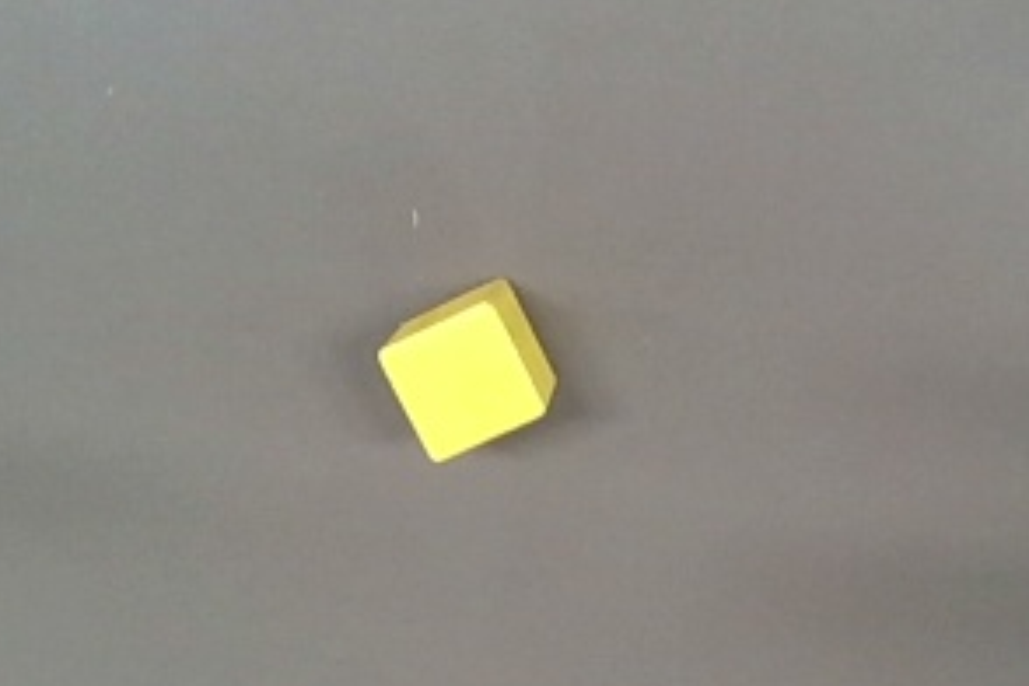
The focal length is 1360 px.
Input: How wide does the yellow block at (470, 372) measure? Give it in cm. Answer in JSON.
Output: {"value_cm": 5.6}
